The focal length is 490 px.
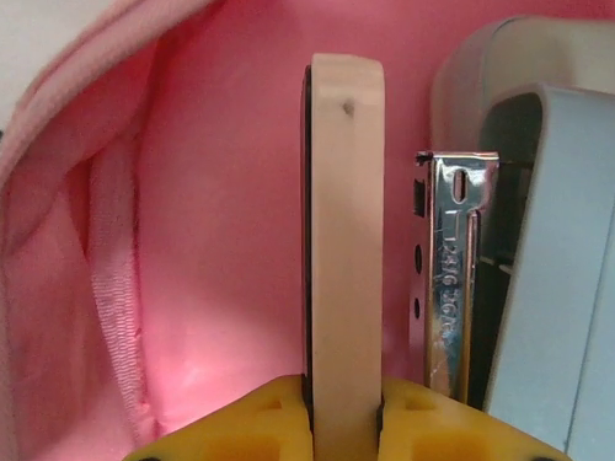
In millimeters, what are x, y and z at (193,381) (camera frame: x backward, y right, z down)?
(-141, -33, 43)

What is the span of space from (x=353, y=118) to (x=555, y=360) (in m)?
0.061

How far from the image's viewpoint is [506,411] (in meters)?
0.090

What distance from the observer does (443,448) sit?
0.231 feet

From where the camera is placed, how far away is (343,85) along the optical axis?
0.245 ft

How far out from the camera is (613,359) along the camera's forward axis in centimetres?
9.3

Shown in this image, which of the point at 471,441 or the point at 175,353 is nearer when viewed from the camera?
the point at 471,441

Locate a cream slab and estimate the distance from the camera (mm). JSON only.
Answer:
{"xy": [347, 214], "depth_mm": 76}

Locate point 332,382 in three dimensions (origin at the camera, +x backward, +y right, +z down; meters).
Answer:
(-0.077, 0.004, 0.024)

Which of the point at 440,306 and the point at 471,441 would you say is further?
the point at 440,306

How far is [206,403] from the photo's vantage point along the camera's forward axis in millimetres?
142

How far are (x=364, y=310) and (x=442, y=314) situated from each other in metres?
0.024

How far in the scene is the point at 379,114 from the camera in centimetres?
7.6

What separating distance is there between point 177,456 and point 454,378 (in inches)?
2.16

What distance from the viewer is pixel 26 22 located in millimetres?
142

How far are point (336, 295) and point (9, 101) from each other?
119 mm

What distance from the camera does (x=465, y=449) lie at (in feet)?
0.230

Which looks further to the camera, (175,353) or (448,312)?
(175,353)

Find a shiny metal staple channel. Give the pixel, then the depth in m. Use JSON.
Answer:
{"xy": [448, 275], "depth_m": 0.094}
